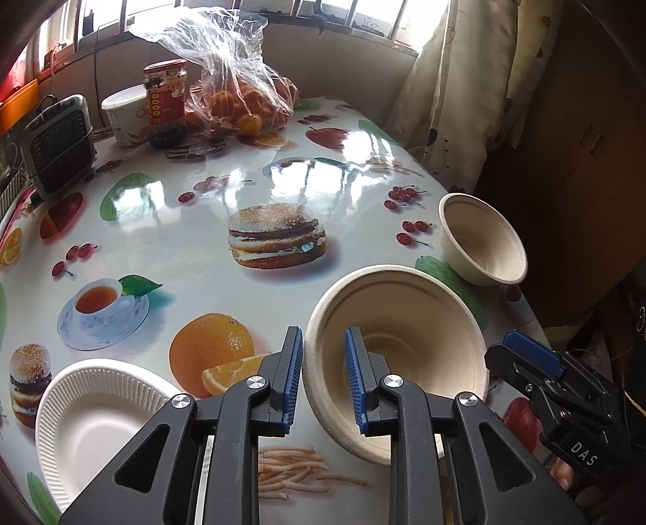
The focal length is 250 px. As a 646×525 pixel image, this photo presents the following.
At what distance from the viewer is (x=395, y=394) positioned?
7.1cm

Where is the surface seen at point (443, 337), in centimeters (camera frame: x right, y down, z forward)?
(9.2, 5.0, 16.6)

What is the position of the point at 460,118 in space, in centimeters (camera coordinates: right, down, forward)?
(30.3, -33.2, 40.3)

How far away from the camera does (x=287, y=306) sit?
193mm

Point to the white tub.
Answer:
(123, 117)

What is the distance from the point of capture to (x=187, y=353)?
0.15 m

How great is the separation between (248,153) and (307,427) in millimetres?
330

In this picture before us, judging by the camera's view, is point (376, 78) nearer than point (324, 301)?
No

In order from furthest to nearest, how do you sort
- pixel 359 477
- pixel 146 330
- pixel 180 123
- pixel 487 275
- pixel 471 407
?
pixel 180 123 → pixel 487 275 → pixel 146 330 → pixel 359 477 → pixel 471 407

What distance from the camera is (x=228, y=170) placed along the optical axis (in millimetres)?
277

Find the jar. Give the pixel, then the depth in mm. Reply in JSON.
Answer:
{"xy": [166, 105], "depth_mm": 235}

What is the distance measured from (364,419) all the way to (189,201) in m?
0.26

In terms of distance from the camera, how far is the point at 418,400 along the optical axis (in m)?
0.07

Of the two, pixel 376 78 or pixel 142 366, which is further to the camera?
pixel 376 78

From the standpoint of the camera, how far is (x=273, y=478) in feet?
0.39

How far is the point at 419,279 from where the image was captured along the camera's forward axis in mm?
170

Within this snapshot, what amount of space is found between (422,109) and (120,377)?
0.80 metres

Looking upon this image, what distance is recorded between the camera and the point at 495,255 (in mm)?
262

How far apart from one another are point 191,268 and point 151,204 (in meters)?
0.11
